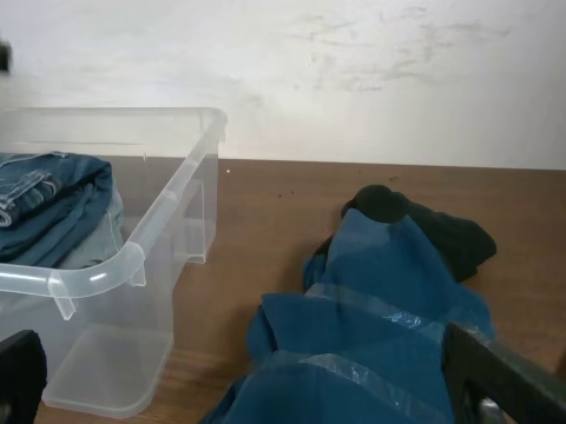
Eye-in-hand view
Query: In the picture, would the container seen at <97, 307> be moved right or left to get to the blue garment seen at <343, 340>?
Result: right
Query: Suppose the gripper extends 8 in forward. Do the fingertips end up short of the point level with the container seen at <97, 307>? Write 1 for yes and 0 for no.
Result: 0
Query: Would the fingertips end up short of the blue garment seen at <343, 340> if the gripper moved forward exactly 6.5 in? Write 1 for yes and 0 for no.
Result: 0
